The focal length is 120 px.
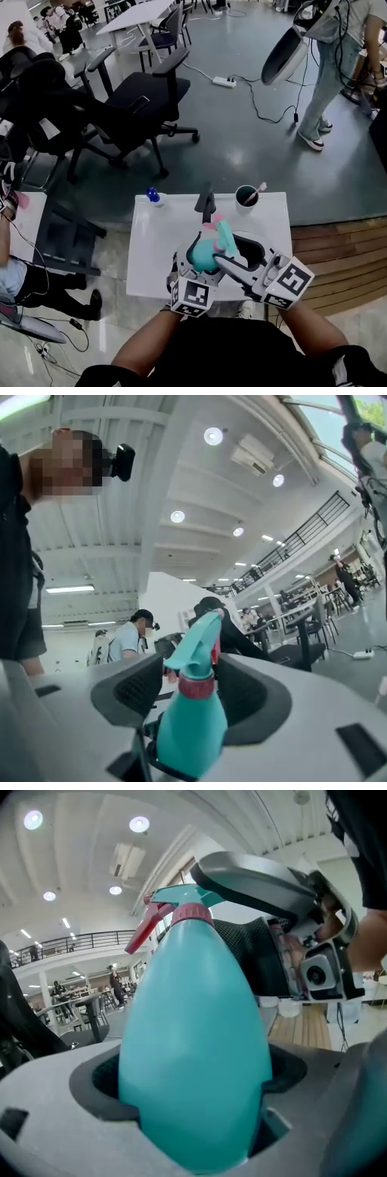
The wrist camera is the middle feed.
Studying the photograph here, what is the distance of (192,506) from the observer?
15.071 ft

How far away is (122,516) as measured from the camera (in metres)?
1.45

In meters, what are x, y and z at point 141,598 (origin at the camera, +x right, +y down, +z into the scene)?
(-1.437, 0.255, 3.256)

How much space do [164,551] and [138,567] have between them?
4.14 meters

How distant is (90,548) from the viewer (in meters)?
1.65

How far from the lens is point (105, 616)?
4.15m

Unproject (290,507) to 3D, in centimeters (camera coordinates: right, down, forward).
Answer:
(412.8, -344.4, 402.8)

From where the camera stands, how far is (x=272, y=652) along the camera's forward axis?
1002 mm

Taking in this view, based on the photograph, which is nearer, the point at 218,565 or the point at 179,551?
the point at 179,551

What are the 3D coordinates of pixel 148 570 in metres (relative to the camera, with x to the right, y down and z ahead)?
(-0.901, -0.373, 2.368)

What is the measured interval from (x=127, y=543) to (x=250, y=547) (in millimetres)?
6275

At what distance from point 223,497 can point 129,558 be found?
462.5cm

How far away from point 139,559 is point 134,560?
0.08 meters

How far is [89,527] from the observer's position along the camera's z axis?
1.39m

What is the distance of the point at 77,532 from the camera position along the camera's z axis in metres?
1.36

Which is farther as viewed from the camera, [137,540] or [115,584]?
[115,584]

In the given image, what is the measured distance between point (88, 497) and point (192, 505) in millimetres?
4352

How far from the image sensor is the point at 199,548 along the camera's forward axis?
690.8cm

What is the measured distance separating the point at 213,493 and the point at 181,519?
1.76m

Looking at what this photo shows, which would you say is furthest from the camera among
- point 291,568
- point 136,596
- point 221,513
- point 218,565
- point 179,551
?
point 218,565

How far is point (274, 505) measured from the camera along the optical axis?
4.53 metres

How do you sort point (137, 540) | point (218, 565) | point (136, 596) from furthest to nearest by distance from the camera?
point (218, 565)
point (136, 596)
point (137, 540)
